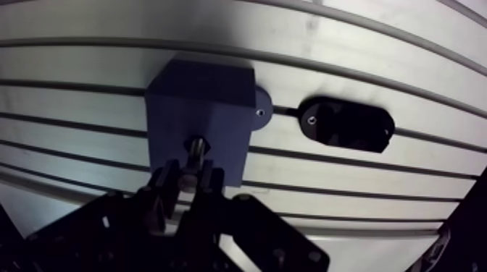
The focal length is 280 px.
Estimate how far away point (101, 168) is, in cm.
31.3
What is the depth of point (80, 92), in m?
0.251
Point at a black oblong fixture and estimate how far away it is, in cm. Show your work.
Position in the image: (340, 123)
Edges: (341, 147), (349, 101)
Size in pixels = sqrt((349 - 341)^2 + (147 - 101)^2) = 47 px
Physical size ≈ 4.4 cm
Distance = focal length * physical size / size in pixels = 280 * 4.4 / 47 = 26.2 cm
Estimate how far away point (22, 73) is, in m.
0.235
